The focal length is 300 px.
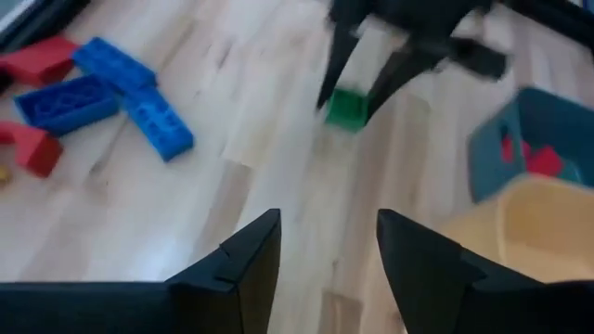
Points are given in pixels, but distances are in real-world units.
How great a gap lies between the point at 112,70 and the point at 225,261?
0.27m

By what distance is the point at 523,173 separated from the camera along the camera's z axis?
0.895 feet

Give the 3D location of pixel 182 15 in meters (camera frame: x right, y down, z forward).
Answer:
(-0.132, -0.174, 0.335)

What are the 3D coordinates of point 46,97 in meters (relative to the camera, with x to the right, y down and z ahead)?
(-0.208, -0.059, 0.244)

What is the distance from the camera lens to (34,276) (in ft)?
0.70

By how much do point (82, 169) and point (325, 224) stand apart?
0.22m

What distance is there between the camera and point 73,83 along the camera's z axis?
251 mm

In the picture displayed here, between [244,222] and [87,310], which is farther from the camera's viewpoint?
[244,222]

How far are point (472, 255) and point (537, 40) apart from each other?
0.64 m

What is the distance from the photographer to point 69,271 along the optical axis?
21.9cm

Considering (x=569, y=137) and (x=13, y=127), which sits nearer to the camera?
(x=13, y=127)

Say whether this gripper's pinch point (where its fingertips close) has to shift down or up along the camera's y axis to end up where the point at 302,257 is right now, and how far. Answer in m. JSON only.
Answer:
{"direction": "down", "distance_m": 0.060}

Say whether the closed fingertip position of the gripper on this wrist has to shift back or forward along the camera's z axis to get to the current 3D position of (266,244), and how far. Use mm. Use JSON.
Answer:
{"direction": "back", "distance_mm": 28}

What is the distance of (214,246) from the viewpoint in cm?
25.4

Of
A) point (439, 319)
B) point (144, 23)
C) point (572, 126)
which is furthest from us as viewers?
point (572, 126)

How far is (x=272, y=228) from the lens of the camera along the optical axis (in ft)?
0.28

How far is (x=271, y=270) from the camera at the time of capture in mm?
89

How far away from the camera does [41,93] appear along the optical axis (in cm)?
24.0

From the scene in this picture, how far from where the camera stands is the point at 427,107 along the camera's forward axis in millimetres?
386

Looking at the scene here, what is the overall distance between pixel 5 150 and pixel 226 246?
272 mm

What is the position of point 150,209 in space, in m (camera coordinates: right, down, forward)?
(-0.125, 0.033, 0.251)

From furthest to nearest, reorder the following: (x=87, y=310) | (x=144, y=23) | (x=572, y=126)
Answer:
(x=572, y=126)
(x=144, y=23)
(x=87, y=310)

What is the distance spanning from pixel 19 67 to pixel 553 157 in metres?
0.54

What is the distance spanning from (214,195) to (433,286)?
0.753ft

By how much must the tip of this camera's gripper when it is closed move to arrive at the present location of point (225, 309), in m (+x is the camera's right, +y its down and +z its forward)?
(-0.023, 0.006, -0.056)

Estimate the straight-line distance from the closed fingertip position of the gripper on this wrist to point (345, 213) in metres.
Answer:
0.19

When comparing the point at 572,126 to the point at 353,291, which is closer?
the point at 353,291
